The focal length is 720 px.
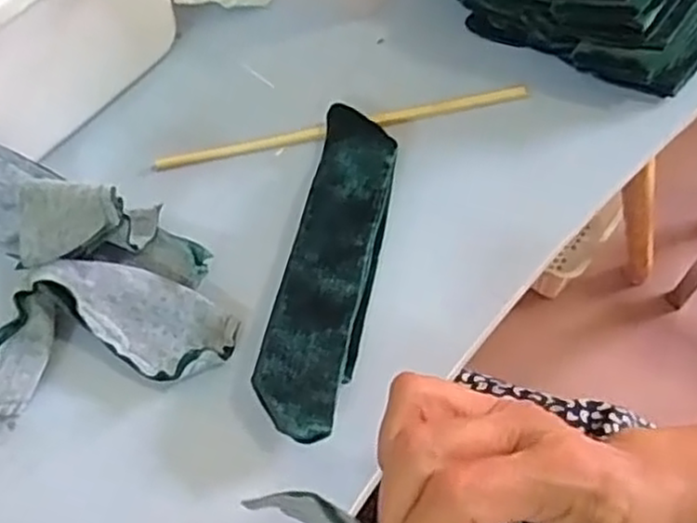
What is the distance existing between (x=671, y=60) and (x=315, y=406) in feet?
0.927

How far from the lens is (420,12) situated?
0.472 m

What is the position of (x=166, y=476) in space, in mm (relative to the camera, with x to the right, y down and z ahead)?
(-87, 104, 349)

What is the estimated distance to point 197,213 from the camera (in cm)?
42.1

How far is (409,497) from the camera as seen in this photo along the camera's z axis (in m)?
0.244

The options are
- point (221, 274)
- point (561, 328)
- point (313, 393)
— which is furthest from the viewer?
point (561, 328)

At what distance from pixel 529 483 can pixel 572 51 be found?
29.9 cm

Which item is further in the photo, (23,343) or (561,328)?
(561,328)

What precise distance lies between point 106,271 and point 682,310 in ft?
3.089

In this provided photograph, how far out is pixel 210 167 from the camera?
0.436 m

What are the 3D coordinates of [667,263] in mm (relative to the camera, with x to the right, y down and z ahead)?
(506, 4, 1149)

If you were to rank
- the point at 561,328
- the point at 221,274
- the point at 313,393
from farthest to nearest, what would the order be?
the point at 561,328, the point at 221,274, the point at 313,393

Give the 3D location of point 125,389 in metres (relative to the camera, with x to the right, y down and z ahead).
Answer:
(-0.113, 0.065, 0.369)

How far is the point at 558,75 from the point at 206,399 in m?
0.288

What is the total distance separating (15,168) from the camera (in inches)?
15.91

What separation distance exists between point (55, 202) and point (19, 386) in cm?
9.3

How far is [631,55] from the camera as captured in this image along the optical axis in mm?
415

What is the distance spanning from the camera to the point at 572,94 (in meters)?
0.447

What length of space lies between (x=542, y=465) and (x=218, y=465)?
6.72 inches

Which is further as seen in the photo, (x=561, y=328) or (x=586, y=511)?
(x=561, y=328)

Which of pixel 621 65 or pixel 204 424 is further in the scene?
pixel 621 65

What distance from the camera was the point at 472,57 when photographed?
1.529 feet

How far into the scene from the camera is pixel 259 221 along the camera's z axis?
0.422m
